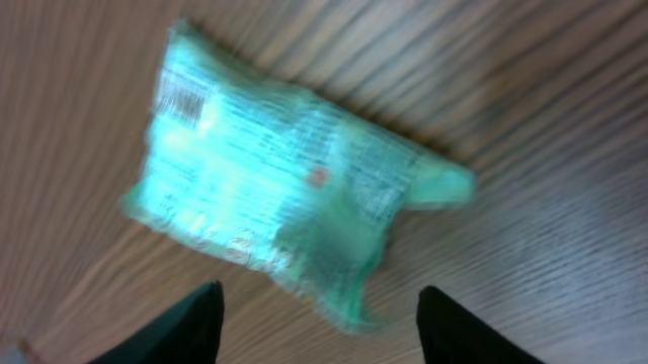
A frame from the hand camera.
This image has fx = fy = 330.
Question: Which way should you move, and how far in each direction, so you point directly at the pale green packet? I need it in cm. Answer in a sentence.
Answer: To face the pale green packet head-on, the hand should translate 1.5 cm to the left and 2.0 cm up.

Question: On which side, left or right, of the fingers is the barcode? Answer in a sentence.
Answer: From the hand's current position, the barcode is to the left.

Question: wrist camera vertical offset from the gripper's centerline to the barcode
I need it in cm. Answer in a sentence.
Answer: To bring the jaws onto the barcode vertically in the wrist view, the gripper should travel 5.0 cm up.

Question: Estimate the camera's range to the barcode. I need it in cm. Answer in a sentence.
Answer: The range from the camera to the barcode is 12.3 cm.

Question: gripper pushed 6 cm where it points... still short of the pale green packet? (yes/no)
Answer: no

